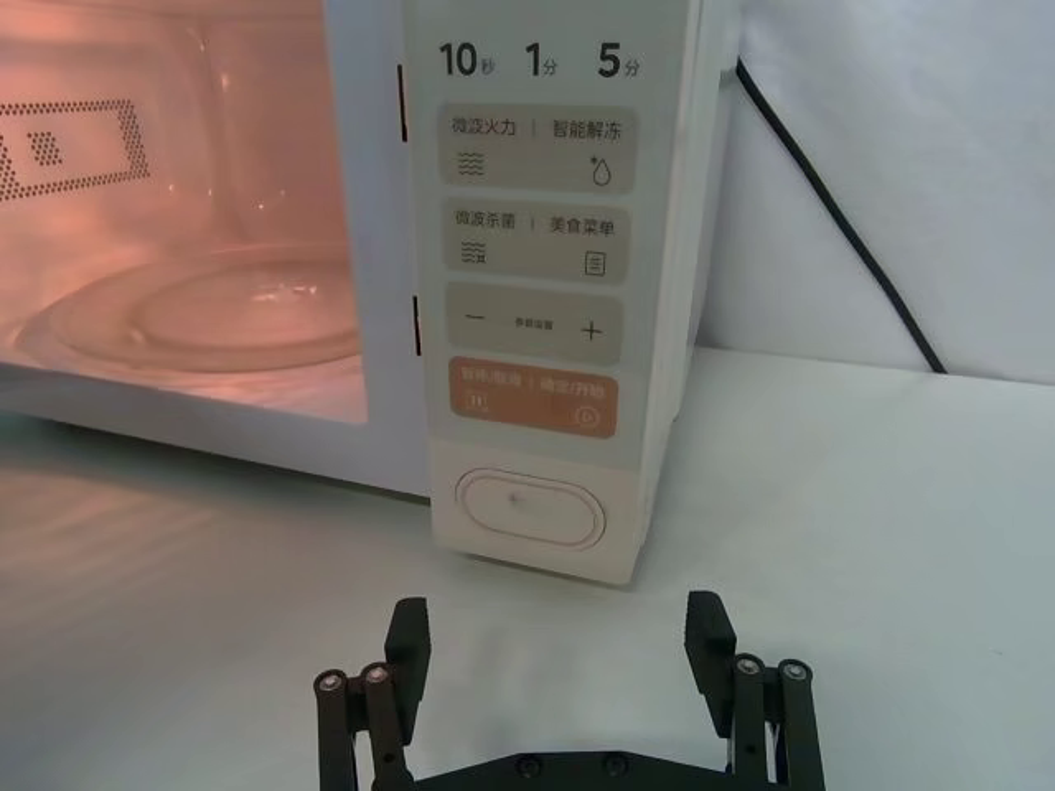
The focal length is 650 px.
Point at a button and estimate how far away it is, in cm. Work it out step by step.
Position in the image: (528, 510)
Opposite edges: (455, 494), (604, 522)
Apparent span = sqrt((604 - 455)**2 + (522 - 494)**2) = 152 px
Actual span ~ 5.7 cm
Distance from the camera = focal length * actual span / apparent span = 650 * 5.7 / 152 = 24.4 cm
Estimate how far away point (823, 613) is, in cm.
25.6
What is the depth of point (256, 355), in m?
0.342
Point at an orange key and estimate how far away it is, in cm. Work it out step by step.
Position in the image: (531, 396)
Opposite edges: (449, 385), (617, 409)
Apparent span = sqrt((617 - 449)**2 + (409 - 385)**2) = 170 px
Actual span ~ 5.9 cm
Distance from the camera = focal length * actual span / apparent span = 650 * 5.9 / 170 = 22.6 cm
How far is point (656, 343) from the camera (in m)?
0.198
